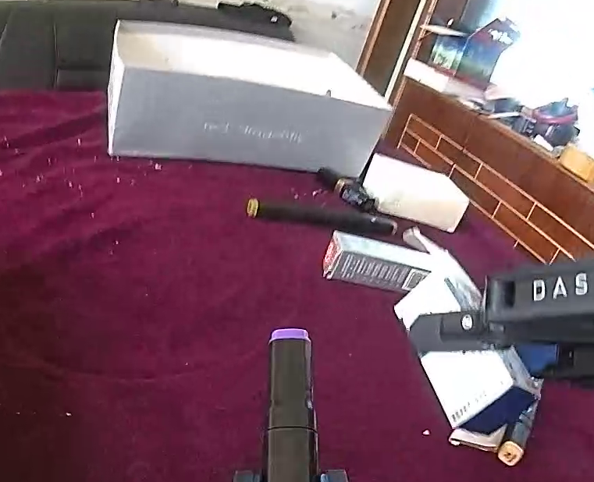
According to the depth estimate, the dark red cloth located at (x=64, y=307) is 241 millimetres from the camera.
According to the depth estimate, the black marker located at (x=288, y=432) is 112 millimetres from the camera.
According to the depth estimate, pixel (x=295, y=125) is 480 millimetres from the camera.
